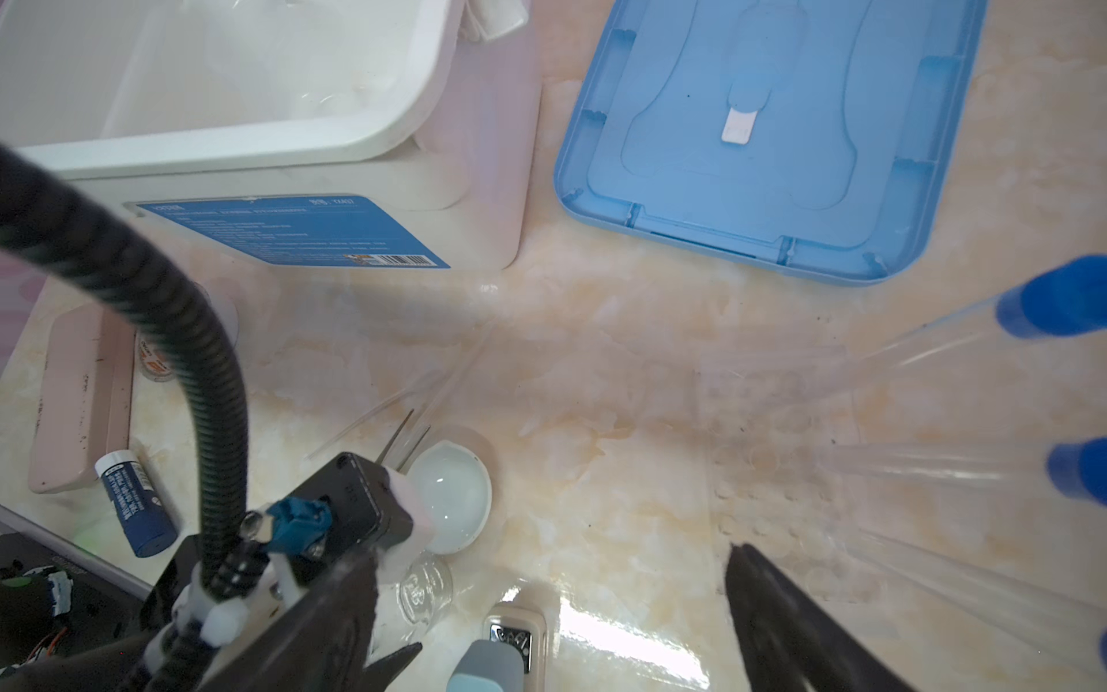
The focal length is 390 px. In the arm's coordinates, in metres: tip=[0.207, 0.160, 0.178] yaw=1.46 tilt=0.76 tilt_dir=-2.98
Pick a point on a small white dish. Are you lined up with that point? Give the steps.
Small white dish: pixel (447, 474)
Where the gripper would land if it went straight down: (612, 498)
Gap right in the picture: about -0.110 m
Gap up in the picture: about 0.015 m
Picture right, in the arm's axes = (cos(yaw), sin(yaw)) = (cos(1.46), sin(1.46)) = (0.111, 0.994)
Picture up, in the arm's axes = (-sin(yaw), cos(yaw)) = (-0.994, 0.111)
Move = gap right * picture right + gap up * picture up = -0.110 * (0.111, 0.994) + 0.015 * (-0.994, 0.111) = (-0.027, -0.108) m
Goal = tip + move = (0.207, 0.160) + (-0.027, -0.108) = (0.180, 0.052) m
Distance to move = sqrt((-0.027)^2 + (-0.108)^2) = 0.111 m
Lined up (within 0.02 m)? 0.111 >= 0.02, so no
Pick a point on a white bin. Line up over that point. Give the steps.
White bin: pixel (320, 133)
Where the gripper would land if it went straight down: (612, 498)
Gap right in the picture: about -0.084 m
Gap up in the picture: about 0.134 m
Picture right, in the arm's axes = (cos(yaw), sin(yaw)) = (cos(1.46), sin(1.46)) = (0.111, 0.994)
Picture up, in the arm's axes = (-sin(yaw), cos(yaw)) = (-0.994, 0.111)
Move = gap right * picture right + gap up * picture up = -0.084 * (0.111, 0.994) + 0.134 * (-0.994, 0.111) = (-0.143, -0.069) m
Goal = tip + move = (0.207, 0.160) + (-0.143, -0.069) = (0.064, 0.091) m
Distance to move = sqrt((-0.143)^2 + (-0.069)^2) = 0.159 m
Lined up to begin with (within 0.02 m)? 0.159 >= 0.02, so no
